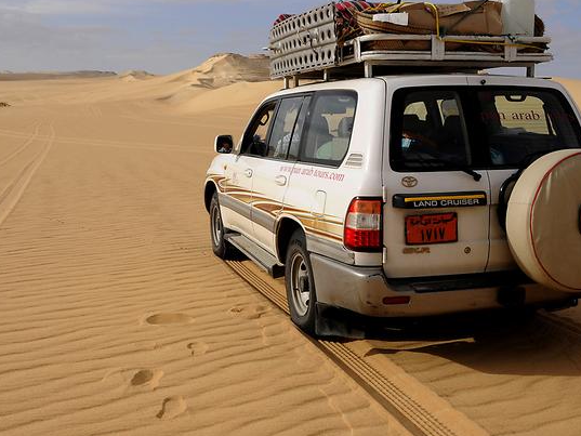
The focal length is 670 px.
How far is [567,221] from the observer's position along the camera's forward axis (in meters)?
3.91

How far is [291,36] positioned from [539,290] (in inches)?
122

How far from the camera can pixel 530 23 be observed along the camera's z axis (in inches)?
199

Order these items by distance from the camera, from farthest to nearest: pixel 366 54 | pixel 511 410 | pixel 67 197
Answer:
pixel 67 197, pixel 366 54, pixel 511 410

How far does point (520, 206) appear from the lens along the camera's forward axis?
13.0 ft

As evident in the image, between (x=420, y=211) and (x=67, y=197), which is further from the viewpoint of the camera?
(x=67, y=197)

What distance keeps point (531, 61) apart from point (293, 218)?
6.80 ft

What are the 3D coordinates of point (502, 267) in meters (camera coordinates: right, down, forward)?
(1.33, 0.31, 4.27)

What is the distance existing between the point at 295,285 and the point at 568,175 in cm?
209

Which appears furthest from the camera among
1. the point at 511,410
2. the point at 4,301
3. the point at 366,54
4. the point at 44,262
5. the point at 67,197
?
the point at 67,197

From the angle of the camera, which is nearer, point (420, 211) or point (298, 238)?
point (420, 211)

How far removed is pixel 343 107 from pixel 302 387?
1.91 metres

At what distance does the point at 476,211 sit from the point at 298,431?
1.71 metres

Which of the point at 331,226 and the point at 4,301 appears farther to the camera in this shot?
the point at 4,301

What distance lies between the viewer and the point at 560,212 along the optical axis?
12.8 ft

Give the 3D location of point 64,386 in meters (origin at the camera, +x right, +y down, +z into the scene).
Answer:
(-1.42, 1.06, 4.16)

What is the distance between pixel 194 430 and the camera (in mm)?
3638

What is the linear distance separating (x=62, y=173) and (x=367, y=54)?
12.3m

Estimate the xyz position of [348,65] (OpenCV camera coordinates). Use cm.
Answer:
(45, -119, 527)

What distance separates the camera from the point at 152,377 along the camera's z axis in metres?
4.32

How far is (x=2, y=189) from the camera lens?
13.2 metres

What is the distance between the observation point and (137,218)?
32.9 ft

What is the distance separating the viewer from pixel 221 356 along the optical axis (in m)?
4.65
